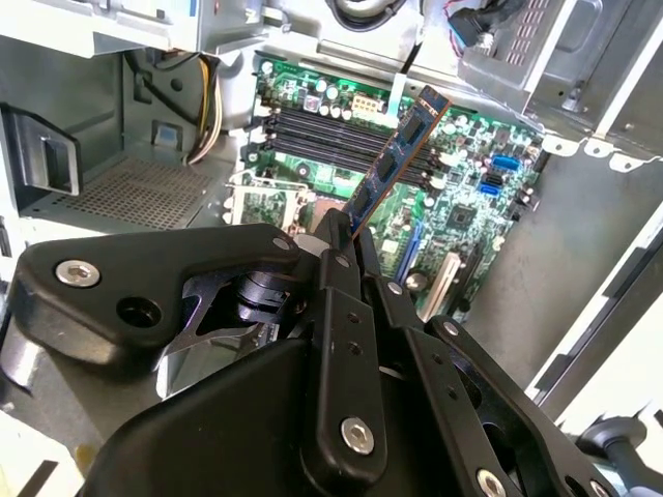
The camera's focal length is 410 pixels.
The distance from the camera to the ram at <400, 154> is 14 centimeters.
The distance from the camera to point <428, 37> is 31 centimeters.
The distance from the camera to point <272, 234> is 12 centimeters.
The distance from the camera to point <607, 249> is 25 centimeters.
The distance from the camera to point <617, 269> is 21 centimeters.
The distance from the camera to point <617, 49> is 29 centimeters.
